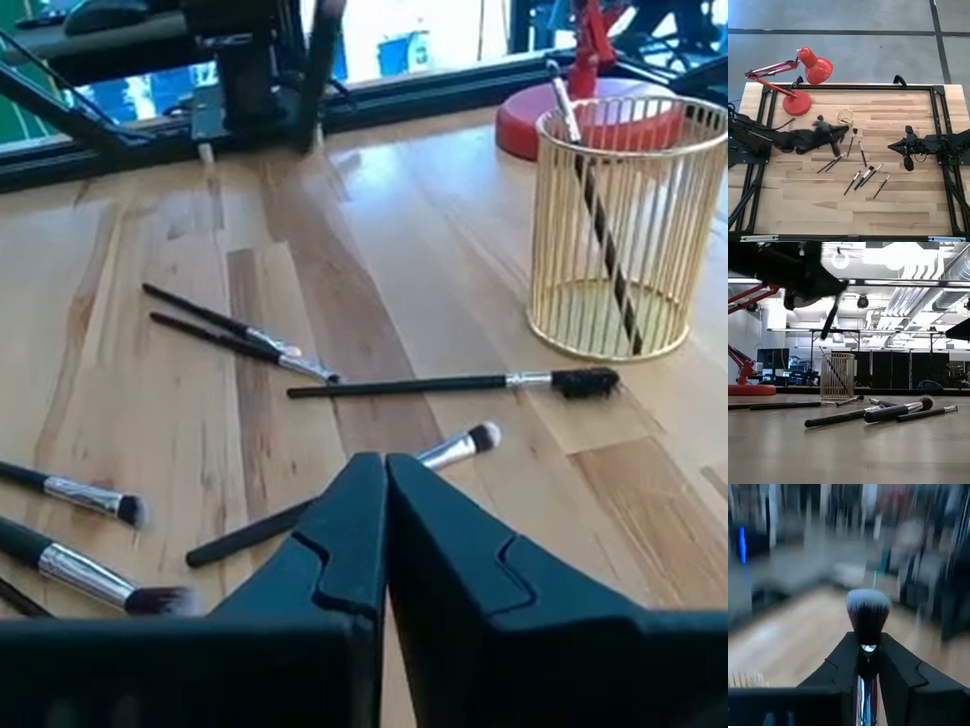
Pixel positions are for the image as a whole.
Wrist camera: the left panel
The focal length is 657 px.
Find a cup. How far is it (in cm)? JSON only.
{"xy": [631, 222], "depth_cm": 27.7}
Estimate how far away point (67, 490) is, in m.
0.276
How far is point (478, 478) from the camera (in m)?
0.260
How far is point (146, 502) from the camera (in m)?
0.272
